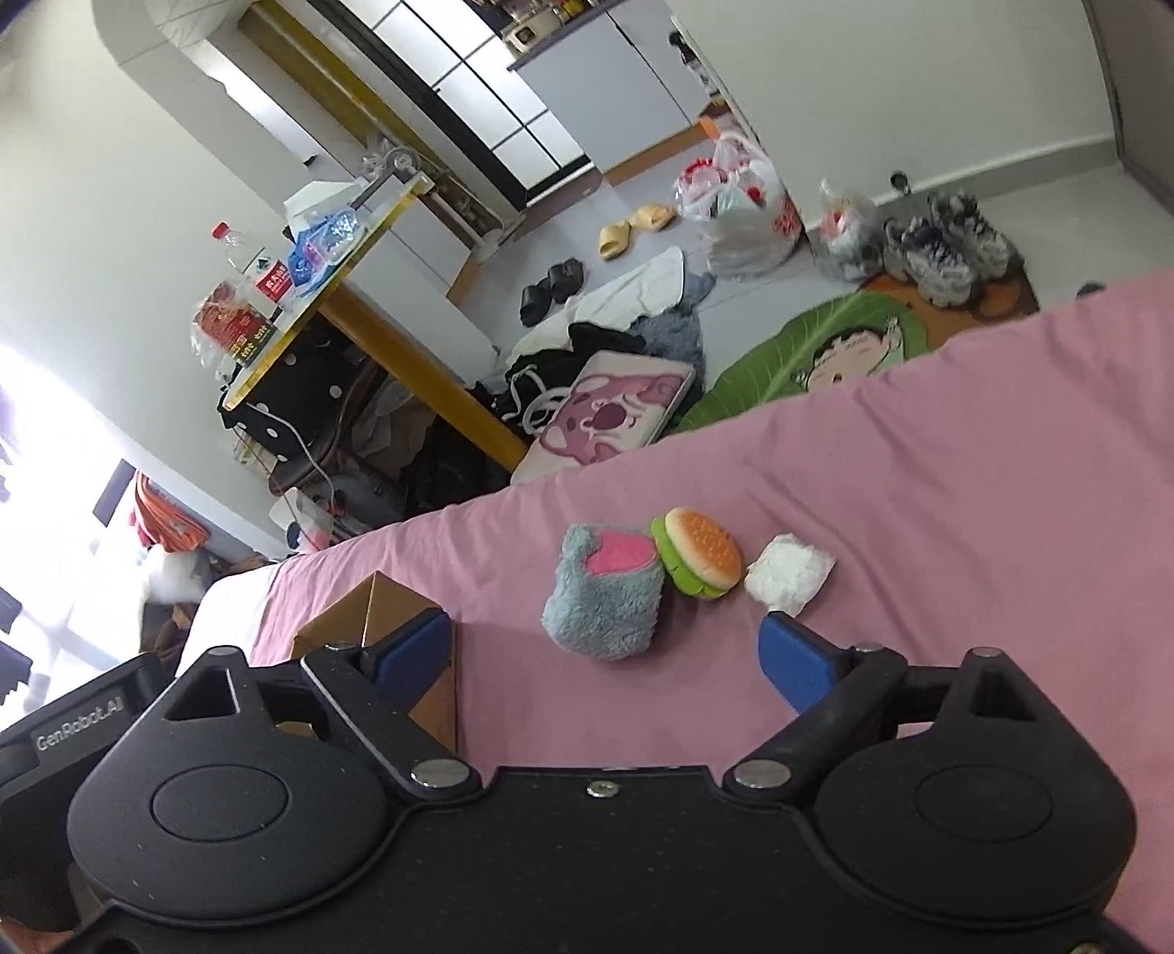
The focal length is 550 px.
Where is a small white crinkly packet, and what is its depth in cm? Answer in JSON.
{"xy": [789, 573], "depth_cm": 25.4}
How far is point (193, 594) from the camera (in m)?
1.808
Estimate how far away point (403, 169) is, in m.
2.211
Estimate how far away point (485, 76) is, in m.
2.066
